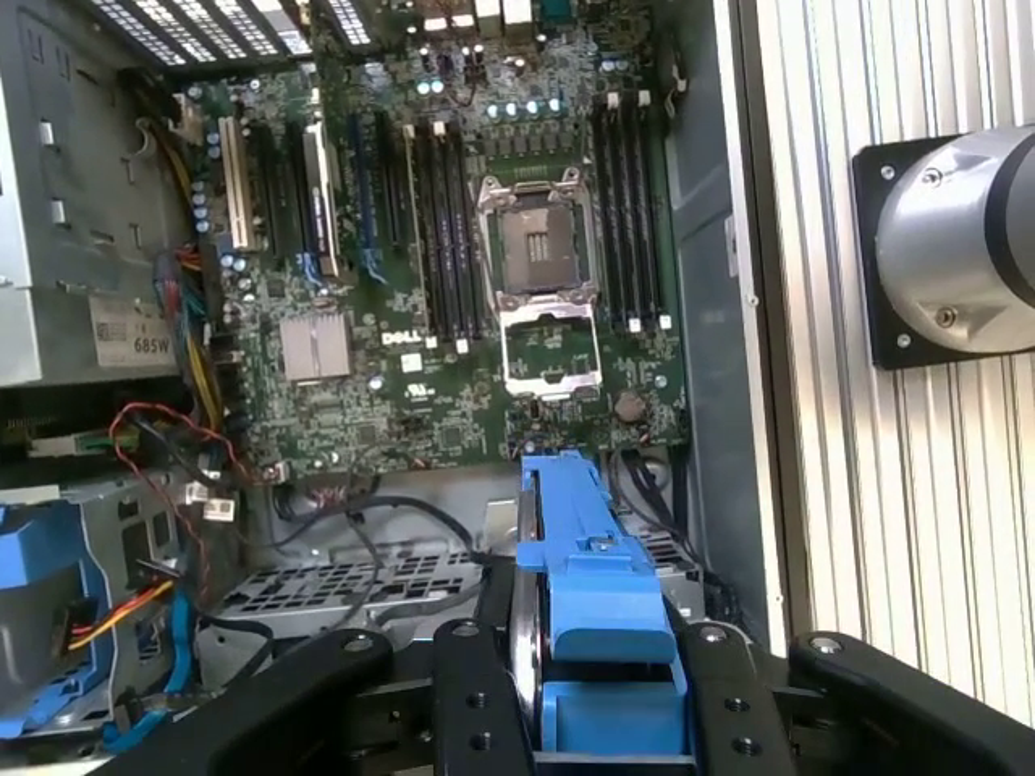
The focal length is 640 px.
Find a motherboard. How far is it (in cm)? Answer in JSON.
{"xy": [432, 210], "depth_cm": 43.4}
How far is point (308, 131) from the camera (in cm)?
37.4
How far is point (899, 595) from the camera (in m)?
0.47
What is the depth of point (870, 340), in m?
0.47
